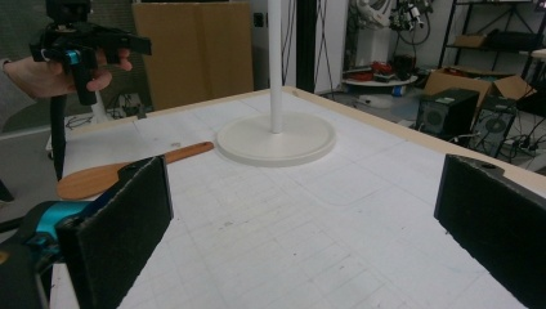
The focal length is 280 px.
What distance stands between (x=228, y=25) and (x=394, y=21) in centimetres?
202.9

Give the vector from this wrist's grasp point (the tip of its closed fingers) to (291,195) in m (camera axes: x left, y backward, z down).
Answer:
(-0.015, -0.237, 0.044)

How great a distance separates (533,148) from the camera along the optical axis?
1693 millimetres

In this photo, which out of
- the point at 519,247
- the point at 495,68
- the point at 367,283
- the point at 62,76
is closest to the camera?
the point at 519,247

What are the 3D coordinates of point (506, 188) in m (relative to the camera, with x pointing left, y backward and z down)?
(-0.053, -0.062, 0.008)

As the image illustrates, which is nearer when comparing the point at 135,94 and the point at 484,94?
the point at 484,94

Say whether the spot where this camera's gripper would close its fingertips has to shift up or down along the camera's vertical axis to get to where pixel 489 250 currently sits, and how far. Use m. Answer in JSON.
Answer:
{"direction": "down", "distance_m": 0.017}

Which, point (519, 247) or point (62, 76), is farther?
point (62, 76)

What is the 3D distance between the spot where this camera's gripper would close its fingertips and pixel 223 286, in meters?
0.172

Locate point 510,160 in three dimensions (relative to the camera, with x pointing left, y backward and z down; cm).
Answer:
(-140.5, -164.0, 3.6)

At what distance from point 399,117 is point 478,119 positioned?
84.8 cm

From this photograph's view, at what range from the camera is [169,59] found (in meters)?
1.836

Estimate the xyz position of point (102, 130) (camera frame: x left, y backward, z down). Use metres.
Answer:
(0.342, -0.560, -0.047)

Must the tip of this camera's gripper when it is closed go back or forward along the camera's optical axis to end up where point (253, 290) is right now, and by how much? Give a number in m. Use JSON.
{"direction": "forward", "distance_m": 0.121}

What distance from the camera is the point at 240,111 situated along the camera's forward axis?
63.2 centimetres

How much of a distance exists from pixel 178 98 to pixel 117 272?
6.703ft

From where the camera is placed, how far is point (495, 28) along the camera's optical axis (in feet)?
9.062

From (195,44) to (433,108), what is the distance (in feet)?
5.113

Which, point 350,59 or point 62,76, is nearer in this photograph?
point 62,76

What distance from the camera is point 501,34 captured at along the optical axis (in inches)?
104.20

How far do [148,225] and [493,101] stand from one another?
2014mm

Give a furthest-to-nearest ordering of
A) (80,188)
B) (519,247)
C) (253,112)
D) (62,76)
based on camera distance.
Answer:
(253,112) > (62,76) > (80,188) > (519,247)

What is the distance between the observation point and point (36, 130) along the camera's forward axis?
227.1cm

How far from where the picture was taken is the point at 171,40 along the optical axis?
1.796 metres

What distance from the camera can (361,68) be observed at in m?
3.090

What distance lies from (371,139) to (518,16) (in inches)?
129.84

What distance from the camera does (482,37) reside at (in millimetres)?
2750
